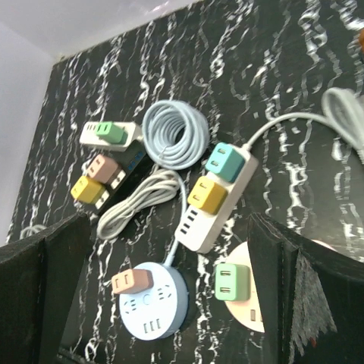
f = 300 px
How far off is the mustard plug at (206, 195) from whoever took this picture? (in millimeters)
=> It's about 376 millimeters away.
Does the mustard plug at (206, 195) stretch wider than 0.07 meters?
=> No
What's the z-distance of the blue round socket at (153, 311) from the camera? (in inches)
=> Maybe 16.7 inches.
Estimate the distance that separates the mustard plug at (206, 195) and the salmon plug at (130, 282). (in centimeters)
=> Looks like 15.8 centimeters.
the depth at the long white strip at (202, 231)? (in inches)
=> Its depth is about 16.3 inches.
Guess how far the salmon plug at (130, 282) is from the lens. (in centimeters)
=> Roughly 40.2 centimeters.
